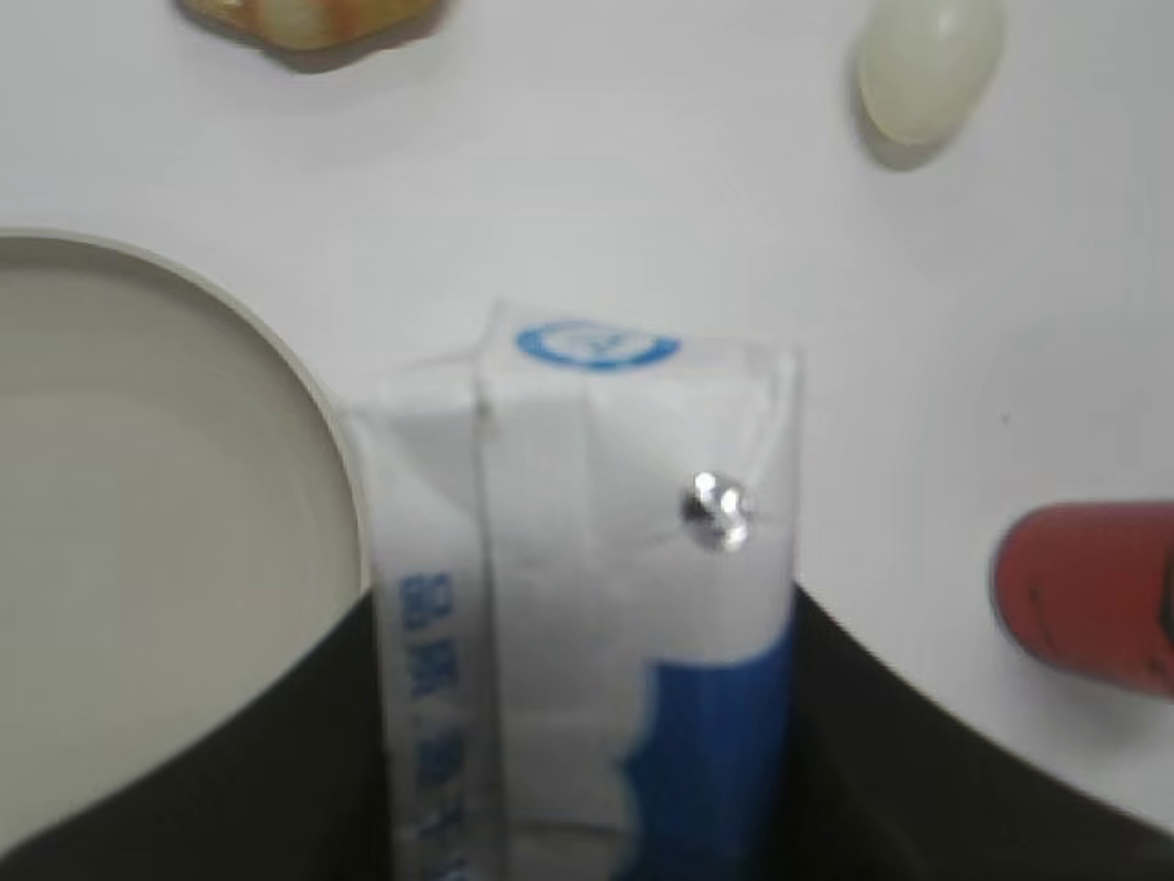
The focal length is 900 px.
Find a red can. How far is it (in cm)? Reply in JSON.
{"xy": [1083, 588], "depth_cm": 26.3}
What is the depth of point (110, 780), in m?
0.282
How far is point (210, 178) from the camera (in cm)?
31.9
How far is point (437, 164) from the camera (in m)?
0.320
